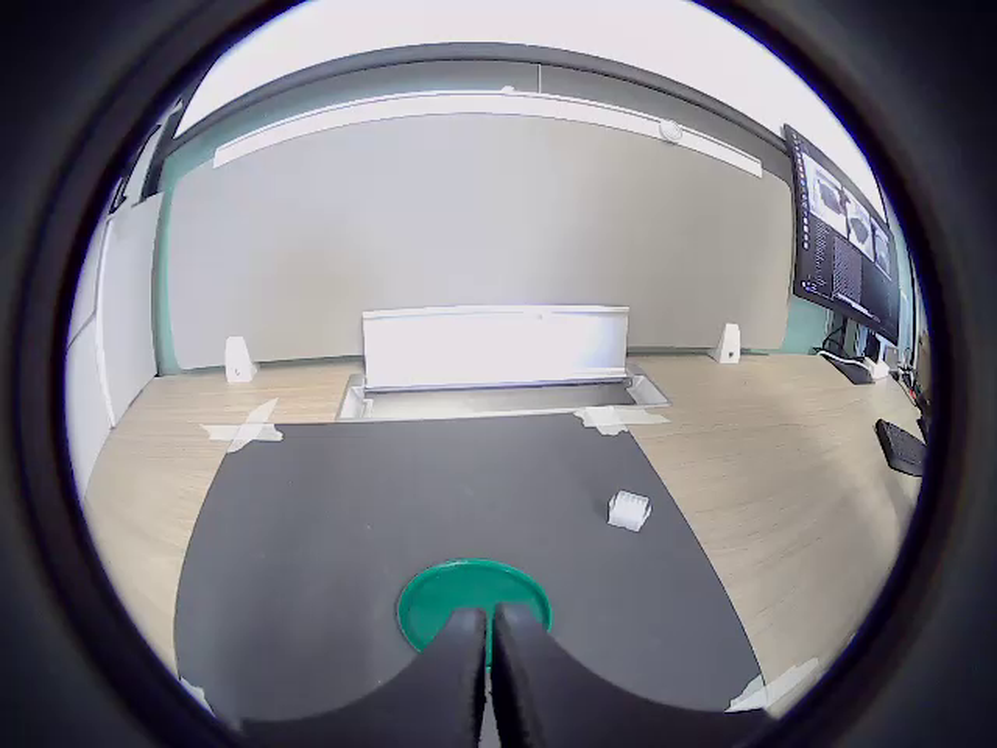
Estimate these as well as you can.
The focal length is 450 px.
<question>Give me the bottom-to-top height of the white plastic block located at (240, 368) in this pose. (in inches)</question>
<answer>2.1 inches</answer>
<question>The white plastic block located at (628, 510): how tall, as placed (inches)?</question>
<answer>0.9 inches</answer>
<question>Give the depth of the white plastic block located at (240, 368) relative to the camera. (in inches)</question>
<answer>19.0 inches</answer>
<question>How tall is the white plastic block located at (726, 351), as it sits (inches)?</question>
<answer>2.0 inches</answer>
